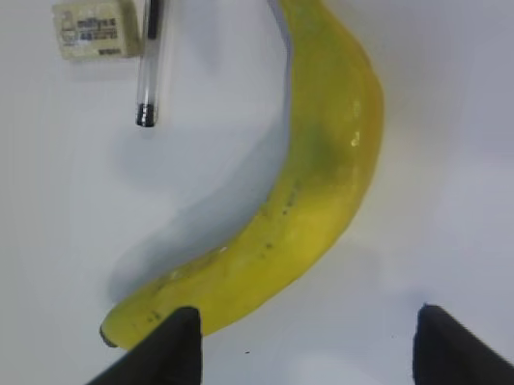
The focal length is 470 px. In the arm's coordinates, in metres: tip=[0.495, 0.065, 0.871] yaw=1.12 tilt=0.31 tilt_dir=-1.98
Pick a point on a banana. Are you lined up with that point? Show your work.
Banana: pixel (307, 183)
Where the gripper would land: (375, 210)
Error right in the image: about -0.018 m
Error up in the image: about 0.022 m
Image right, in the arm's axes = (cos(yaw), sin(yaw)) = (cos(1.12), sin(1.12)) = (0.436, 0.900)
Image up, in the arm's axes = (-sin(yaw), cos(yaw)) = (-0.900, 0.436)
Move = error right * image right + error up * image up = -0.018 * (0.436, 0.900) + 0.022 * (-0.900, 0.436) = (-0.028, -0.007) m
Target = tip + move = (0.495, 0.065) + (-0.028, -0.007) = (0.467, 0.058) m
Distance to move = sqrt((-0.028)^2 + (-0.007)^2) = 0.029 m
Lined up (within 0.02 m)? 0.029 >= 0.02, so no
